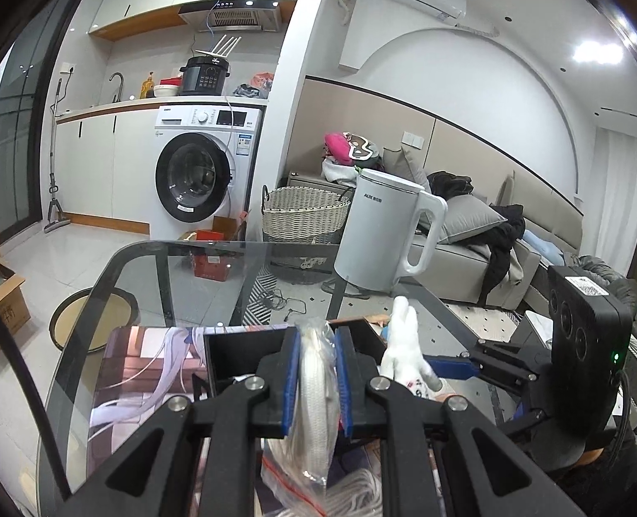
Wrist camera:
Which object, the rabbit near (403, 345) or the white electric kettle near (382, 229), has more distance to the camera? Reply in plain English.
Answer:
I think the white electric kettle.
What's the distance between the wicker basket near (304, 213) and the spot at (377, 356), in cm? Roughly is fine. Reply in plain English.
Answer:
Around 90 cm.
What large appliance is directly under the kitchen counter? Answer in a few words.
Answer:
A white washing machine
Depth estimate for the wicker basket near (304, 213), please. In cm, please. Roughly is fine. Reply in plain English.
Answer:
110 cm.
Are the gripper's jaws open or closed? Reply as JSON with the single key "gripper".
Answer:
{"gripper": "open"}
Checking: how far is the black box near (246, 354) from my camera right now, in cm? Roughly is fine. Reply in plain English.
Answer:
About 23 cm from the camera.
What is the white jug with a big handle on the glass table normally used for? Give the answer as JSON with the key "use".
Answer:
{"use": "boiling water"}
